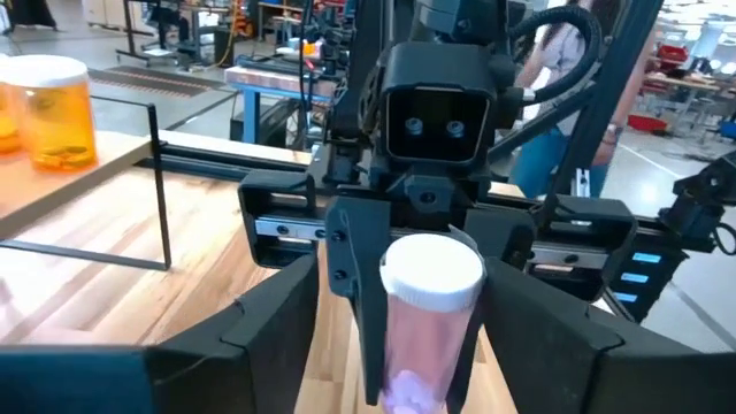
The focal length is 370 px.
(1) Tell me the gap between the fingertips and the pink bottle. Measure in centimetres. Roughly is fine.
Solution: 1 cm.
